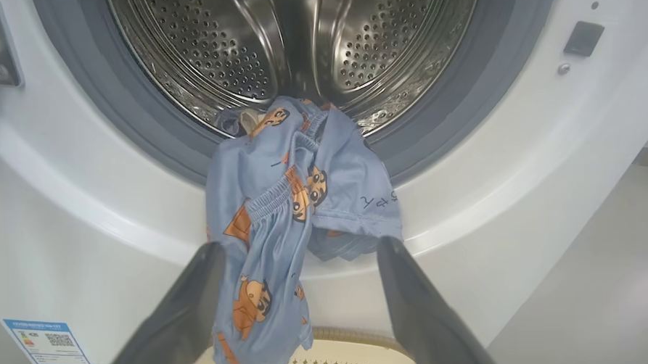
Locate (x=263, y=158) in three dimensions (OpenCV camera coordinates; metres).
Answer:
(-0.047, -0.017, 0.273)

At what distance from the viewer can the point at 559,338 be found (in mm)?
597

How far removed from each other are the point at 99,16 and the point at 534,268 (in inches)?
17.79

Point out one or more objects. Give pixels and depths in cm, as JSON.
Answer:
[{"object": "drum", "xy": [283, 4], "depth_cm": 55.2}]

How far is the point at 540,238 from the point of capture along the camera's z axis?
35.1cm

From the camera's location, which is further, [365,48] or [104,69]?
[365,48]

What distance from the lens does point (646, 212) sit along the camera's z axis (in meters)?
1.022

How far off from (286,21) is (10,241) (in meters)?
0.460

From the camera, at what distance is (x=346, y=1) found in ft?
1.865

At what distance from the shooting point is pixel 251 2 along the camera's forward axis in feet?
1.801

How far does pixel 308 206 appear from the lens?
10.57 inches

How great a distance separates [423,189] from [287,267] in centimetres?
14.4

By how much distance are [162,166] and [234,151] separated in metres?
0.062

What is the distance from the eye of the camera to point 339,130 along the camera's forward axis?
32.3cm

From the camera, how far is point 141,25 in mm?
549

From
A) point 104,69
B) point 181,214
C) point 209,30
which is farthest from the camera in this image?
point 209,30

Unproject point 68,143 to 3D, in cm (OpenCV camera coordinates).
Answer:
(-19.3, -3.0, 26.2)
